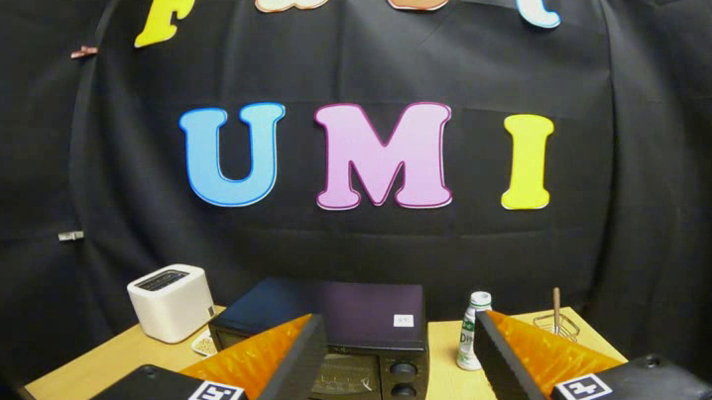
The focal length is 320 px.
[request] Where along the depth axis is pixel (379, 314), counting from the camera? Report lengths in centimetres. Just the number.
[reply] 48.6
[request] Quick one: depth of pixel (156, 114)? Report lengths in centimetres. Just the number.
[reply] 87.5
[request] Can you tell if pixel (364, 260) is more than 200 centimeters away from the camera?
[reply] No.
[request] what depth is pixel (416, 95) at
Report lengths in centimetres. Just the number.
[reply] 85.0
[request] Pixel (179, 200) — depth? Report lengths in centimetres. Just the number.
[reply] 89.9
